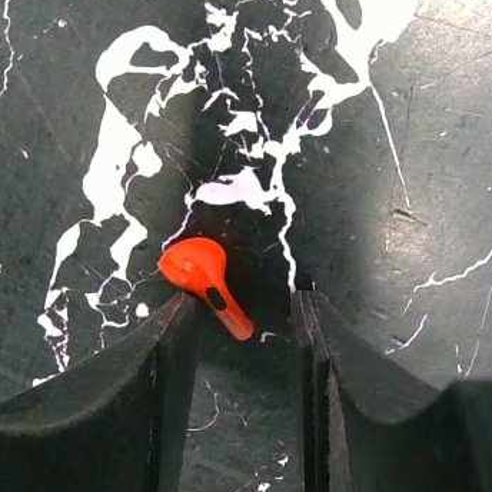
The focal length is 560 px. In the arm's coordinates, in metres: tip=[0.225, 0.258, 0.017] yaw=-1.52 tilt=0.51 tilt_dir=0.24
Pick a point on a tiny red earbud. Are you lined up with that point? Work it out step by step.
Tiny red earbud: at (192, 262)
Spot straight below the gripper: (244, 300)
Error right in the picture ≈ -0.011 m
Error up in the picture ≈ 0.014 m
Picture right, in the arm's axes = (cos(yaw), sin(yaw)) = (cos(-1.52), sin(-1.52)) = (0.051, -0.999)
Picture up, in the arm's axes = (-sin(yaw), cos(yaw)) = (0.999, 0.051)
Move = error right × picture right + error up × picture up = -0.011 × (0.051, -0.999) + 0.014 × (0.999, 0.051) = (0.013, 0.012) m
New position = tip + move = (0.225, 0.258) + (0.013, 0.012) = (0.238, 0.270) m
Length of the move = √(0.013² + 0.012²) = 0.018 m
Lined up (within 0.02 m)? 0.018 < 0.02, so yes
